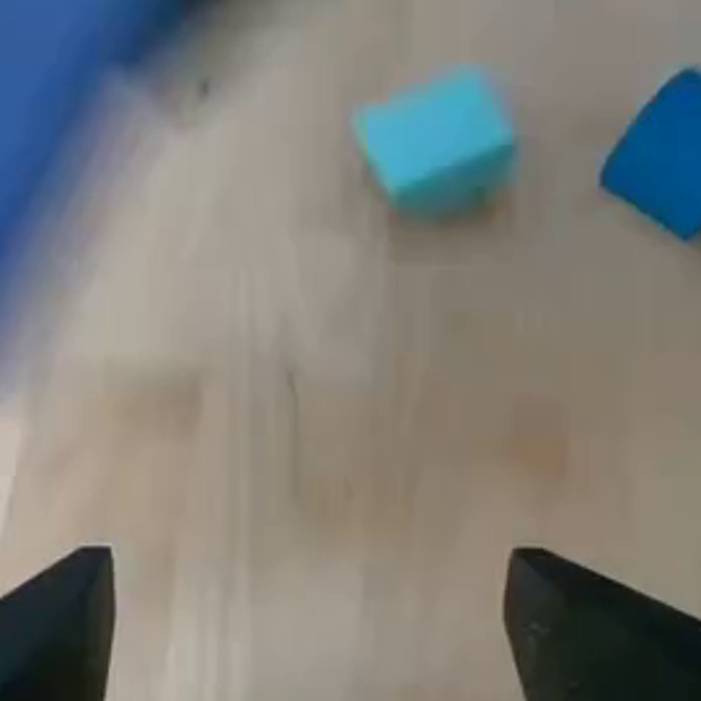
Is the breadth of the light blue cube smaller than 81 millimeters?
yes
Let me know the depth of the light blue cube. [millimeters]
219
